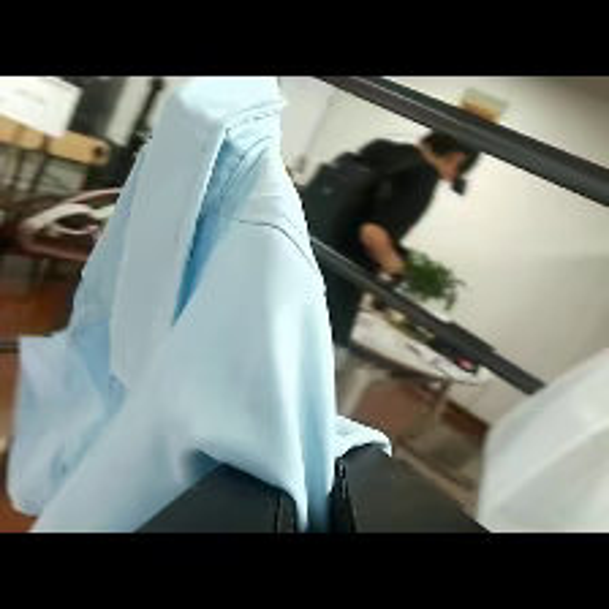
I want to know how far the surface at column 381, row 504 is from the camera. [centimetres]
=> 11.3 centimeters
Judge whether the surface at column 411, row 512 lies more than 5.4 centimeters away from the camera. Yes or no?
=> Yes
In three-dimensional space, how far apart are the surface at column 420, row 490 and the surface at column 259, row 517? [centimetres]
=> 3.1 centimeters
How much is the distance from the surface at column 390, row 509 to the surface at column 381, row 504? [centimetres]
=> 0.3 centimeters
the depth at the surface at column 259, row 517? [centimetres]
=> 10.8 centimeters
